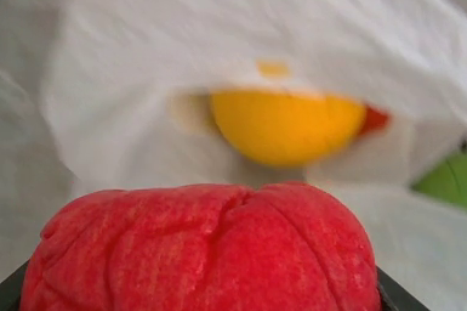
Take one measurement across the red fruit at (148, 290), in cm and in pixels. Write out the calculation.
Physical size ≈ 5.3 cm
Edges: (23, 290), (379, 290)
Apparent size = 379 - 23 = 356 px
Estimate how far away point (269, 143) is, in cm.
22.1
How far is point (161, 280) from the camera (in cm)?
6.4
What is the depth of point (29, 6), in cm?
24.9
